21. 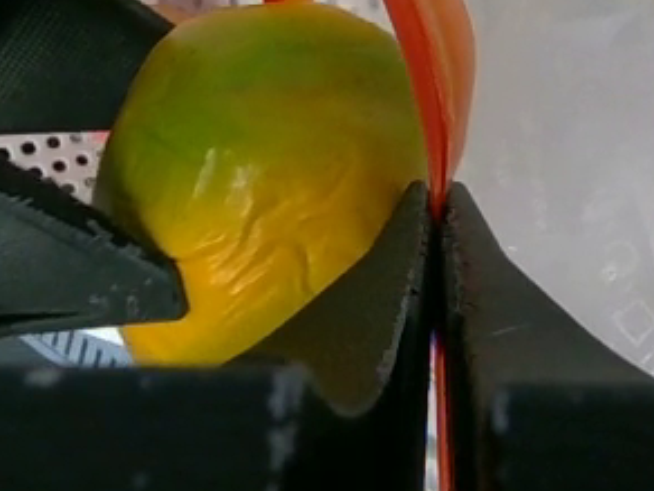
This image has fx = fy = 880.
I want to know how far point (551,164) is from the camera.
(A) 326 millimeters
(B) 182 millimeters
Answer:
A
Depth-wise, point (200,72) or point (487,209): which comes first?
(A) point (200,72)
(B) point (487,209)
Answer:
A
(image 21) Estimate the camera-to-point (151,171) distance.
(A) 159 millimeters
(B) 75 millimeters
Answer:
A
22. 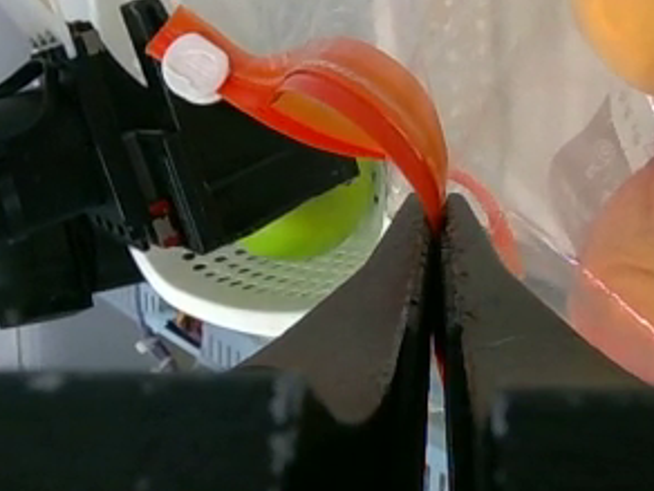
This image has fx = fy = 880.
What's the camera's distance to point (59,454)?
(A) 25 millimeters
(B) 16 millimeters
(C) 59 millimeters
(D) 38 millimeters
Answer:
D
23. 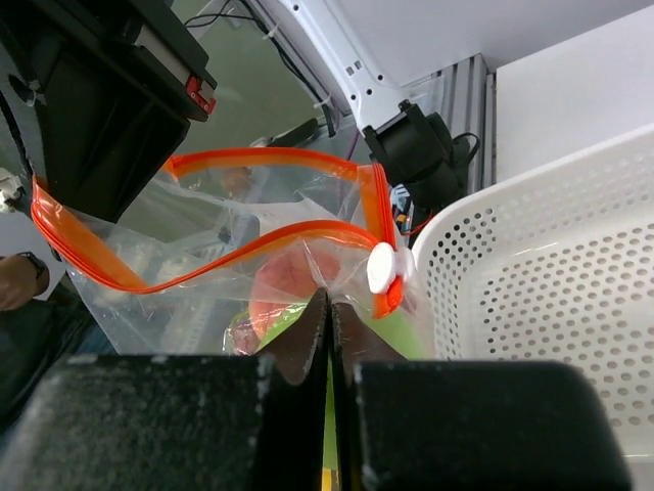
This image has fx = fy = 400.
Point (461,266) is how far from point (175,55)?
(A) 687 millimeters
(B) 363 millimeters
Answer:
B
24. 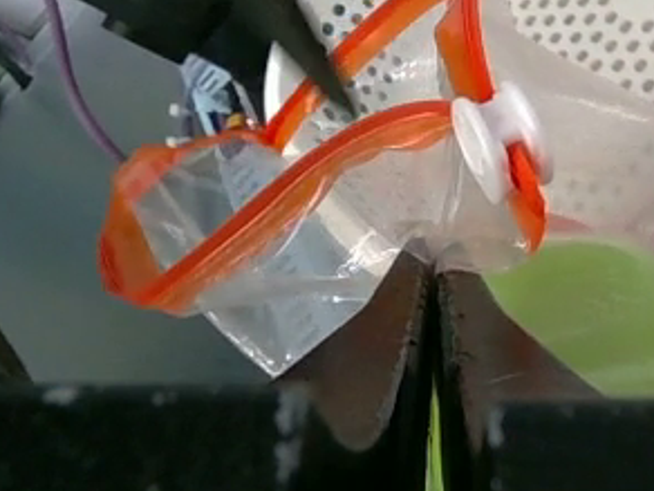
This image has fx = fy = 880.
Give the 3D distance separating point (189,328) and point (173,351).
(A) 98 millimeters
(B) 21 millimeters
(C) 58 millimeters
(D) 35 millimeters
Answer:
B
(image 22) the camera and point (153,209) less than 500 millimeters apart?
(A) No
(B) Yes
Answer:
B
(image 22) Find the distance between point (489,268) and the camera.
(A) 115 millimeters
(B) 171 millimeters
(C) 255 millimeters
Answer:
A
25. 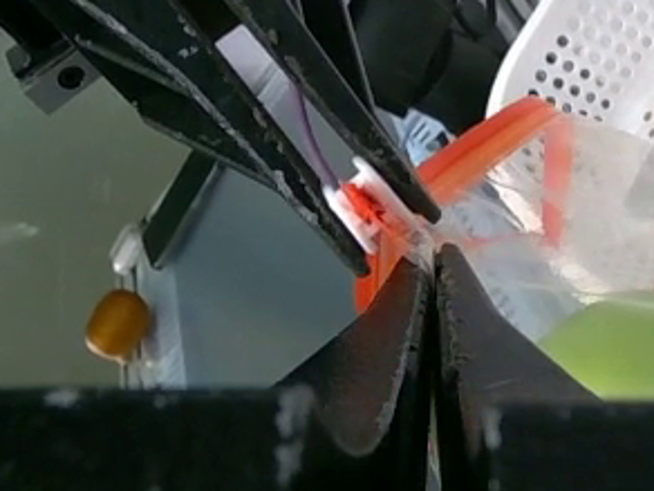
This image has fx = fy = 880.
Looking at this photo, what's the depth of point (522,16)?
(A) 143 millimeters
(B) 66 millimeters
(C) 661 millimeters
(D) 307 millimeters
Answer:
C
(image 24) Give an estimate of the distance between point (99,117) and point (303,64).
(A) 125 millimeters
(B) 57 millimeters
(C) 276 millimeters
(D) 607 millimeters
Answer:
D
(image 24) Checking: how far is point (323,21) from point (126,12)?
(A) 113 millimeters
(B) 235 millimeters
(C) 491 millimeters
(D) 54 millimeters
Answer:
A
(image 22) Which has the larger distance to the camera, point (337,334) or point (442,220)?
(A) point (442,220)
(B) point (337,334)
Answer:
A
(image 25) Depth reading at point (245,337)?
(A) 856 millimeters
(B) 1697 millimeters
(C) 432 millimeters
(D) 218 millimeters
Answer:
A
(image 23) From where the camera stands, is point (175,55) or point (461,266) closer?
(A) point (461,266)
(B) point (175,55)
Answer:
B
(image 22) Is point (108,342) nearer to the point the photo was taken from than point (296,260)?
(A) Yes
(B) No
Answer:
B
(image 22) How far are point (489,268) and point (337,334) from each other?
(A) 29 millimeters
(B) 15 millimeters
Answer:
A
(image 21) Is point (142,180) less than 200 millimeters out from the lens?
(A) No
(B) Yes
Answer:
B
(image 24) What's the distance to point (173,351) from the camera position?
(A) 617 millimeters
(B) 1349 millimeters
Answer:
A
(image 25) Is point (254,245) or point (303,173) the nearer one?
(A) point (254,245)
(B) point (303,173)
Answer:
B
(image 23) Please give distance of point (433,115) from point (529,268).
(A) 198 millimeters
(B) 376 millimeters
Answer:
A
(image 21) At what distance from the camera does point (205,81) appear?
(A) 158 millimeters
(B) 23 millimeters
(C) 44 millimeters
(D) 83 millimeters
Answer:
A
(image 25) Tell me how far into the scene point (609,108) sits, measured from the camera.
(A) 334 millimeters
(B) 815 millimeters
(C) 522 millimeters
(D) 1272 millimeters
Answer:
C
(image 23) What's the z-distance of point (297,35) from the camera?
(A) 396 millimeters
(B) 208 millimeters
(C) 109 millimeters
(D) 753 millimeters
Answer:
D
